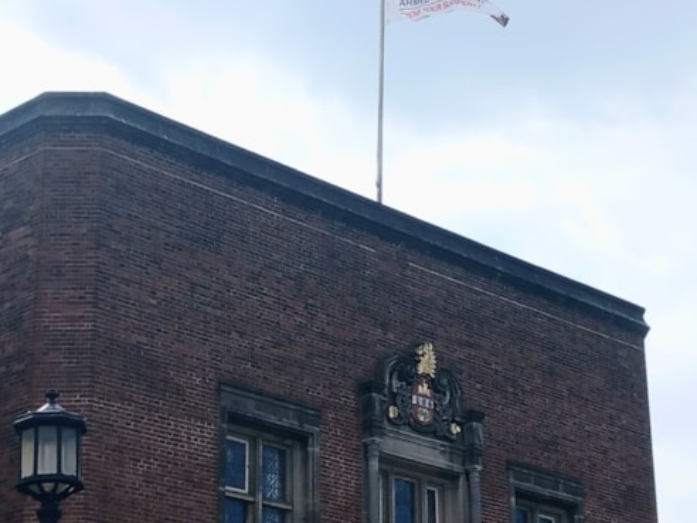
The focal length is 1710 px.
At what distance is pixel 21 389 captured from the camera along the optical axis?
69.3ft

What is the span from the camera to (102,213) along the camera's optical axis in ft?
71.5

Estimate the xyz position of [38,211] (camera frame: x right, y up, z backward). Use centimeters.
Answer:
(-394, 63, -2192)

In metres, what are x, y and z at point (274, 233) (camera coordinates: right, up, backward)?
(-1.03, 0.39, -23.75)

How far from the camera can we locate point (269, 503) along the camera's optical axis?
2275 cm

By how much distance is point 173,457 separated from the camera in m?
21.5

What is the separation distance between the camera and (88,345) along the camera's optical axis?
21088mm

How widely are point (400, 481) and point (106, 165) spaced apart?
21.0 ft

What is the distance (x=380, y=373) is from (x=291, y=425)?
78.1 inches

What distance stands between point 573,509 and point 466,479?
2.84 m

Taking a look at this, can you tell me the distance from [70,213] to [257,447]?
400 cm

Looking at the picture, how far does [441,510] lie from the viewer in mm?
25087

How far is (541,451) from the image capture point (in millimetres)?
26889

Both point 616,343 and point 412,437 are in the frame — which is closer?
point 412,437

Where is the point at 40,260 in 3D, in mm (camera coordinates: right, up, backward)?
(-3866, 16, -21599)

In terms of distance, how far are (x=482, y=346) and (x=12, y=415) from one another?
8.25 metres

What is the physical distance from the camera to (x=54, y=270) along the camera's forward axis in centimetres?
2148

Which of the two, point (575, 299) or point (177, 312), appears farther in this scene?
point (575, 299)

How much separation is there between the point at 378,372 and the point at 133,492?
16.1ft

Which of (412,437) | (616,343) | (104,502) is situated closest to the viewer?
(104,502)

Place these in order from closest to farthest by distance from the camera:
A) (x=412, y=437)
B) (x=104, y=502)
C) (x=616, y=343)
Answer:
(x=104, y=502)
(x=412, y=437)
(x=616, y=343)

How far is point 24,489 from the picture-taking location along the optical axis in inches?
556

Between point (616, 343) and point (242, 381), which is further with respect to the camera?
point (616, 343)
